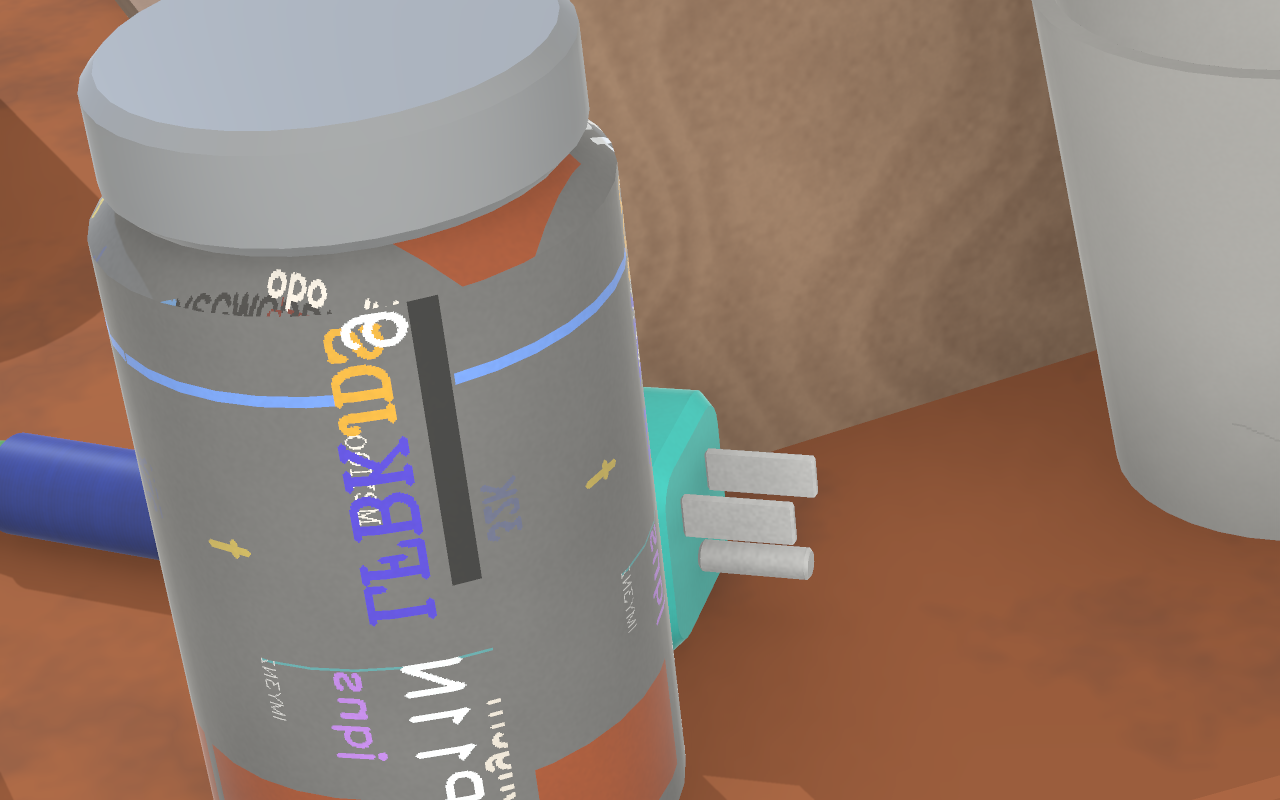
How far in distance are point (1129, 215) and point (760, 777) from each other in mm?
95

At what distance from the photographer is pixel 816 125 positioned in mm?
417

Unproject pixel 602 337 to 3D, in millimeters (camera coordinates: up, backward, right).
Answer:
(7, -313, -4)

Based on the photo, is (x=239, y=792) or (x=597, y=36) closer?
(x=239, y=792)

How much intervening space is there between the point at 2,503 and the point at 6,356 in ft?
0.238

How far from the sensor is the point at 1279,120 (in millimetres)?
358

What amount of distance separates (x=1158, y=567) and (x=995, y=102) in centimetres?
8.0

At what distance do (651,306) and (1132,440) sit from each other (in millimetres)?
77

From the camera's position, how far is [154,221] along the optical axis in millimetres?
296

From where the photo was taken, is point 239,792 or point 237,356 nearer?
point 237,356

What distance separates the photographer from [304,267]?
0.293 meters

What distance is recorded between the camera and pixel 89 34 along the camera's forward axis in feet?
2.092

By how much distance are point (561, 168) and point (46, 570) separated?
6.29 inches

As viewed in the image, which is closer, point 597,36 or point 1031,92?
point 597,36

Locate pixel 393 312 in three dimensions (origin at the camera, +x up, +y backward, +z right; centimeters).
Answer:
(0.9, -29.2, -2.7)

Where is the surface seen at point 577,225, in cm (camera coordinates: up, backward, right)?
(2.0, -30.4, -0.7)

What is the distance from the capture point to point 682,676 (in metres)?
0.388

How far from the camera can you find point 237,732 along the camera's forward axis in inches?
12.97

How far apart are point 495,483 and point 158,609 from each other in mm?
128

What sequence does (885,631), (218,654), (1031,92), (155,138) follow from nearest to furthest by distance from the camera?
(155,138) → (218,654) → (885,631) → (1031,92)

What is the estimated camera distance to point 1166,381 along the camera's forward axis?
39.6 cm

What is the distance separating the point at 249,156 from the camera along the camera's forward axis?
285mm

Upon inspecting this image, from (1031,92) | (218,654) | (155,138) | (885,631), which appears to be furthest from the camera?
(1031,92)
